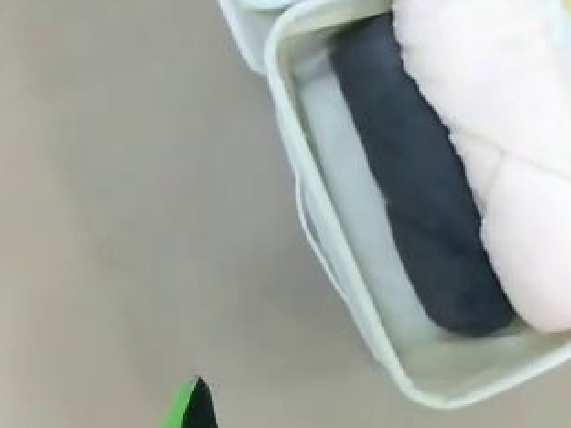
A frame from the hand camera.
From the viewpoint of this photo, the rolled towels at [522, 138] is 0.325 meters away.
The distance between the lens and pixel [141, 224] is 0.466 meters.
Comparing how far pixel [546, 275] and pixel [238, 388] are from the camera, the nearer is pixel [546, 275].
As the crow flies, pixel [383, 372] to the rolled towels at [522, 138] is 0.207 meters.
